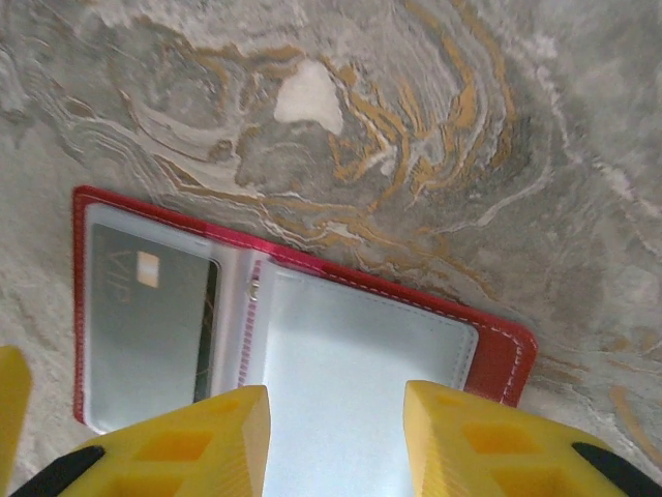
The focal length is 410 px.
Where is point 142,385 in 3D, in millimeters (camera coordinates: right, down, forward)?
(-72, 52, 152)

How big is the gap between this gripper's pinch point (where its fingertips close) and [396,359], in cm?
2.8

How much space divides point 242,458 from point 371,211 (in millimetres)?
67

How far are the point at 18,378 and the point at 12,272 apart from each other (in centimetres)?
9.0

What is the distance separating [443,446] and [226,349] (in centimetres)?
9.4

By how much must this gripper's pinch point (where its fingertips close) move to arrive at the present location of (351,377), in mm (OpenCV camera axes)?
(5, 4, 29)

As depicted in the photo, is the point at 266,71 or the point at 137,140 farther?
the point at 137,140

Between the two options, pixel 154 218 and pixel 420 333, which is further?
pixel 154 218

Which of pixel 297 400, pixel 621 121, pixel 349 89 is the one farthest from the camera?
pixel 297 400

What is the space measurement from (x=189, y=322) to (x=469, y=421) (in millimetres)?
95

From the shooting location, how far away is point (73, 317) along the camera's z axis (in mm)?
169

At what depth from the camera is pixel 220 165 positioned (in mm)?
127

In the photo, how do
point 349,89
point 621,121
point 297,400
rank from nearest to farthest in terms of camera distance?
point 621,121 < point 349,89 < point 297,400

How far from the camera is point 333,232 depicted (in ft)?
0.380

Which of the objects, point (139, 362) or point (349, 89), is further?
point (139, 362)

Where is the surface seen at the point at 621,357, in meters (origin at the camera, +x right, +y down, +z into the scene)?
(0.067, 0.025, 0.093)

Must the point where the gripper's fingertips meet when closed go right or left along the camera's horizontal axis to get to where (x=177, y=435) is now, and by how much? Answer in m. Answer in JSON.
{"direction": "left", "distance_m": 0.029}

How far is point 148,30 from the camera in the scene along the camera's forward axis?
12.8cm

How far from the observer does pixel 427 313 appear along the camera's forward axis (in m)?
0.109

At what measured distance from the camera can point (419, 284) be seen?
4.28 inches

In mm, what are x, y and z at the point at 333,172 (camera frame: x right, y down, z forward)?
(0, -21, 112)

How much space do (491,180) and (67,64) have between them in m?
0.151

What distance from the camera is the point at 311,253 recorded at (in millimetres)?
120

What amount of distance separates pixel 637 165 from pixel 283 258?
0.297 ft

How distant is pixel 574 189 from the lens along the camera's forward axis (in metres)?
0.090

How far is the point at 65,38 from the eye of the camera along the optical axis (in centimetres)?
14.3

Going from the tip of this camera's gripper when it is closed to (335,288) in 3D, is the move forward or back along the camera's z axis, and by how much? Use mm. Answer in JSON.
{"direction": "forward", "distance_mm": 25}
